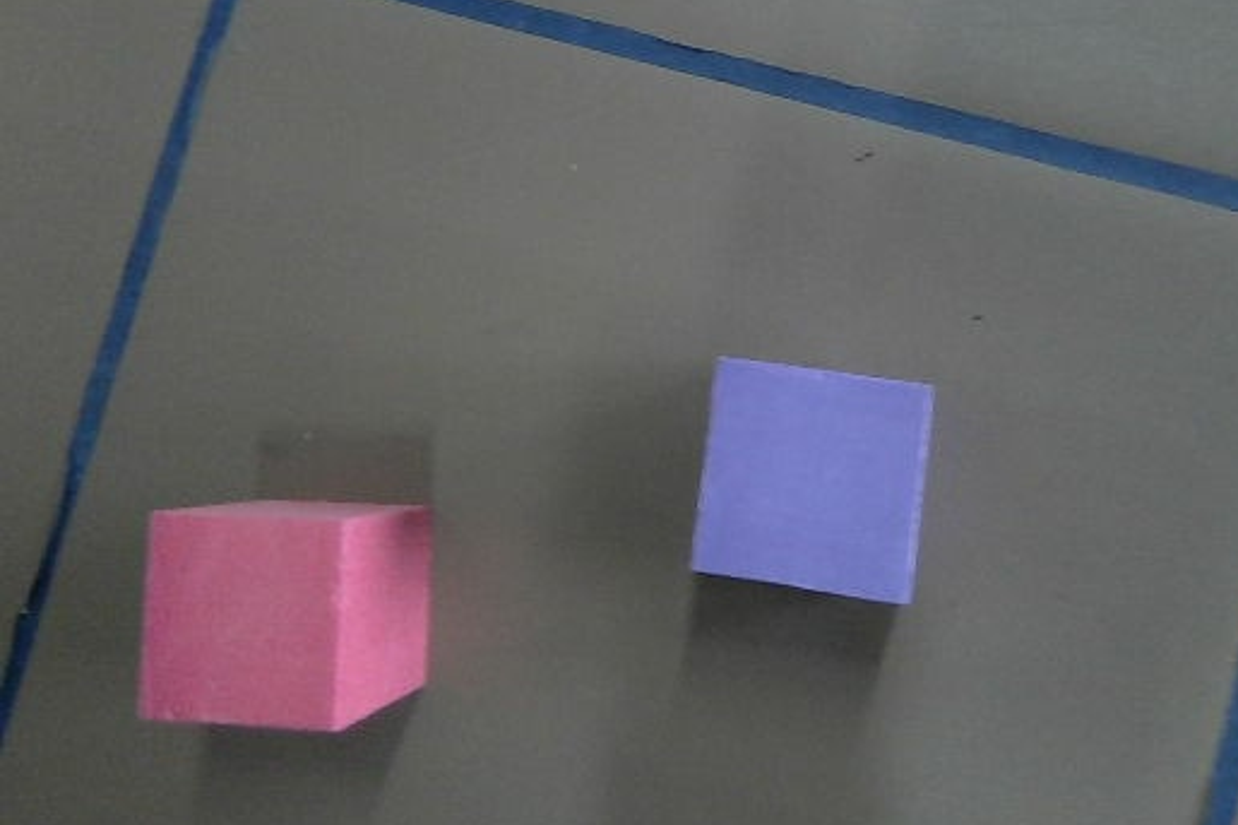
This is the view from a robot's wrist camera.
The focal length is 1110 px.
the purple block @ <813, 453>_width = 2.3 inches
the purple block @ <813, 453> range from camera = 11.9 inches
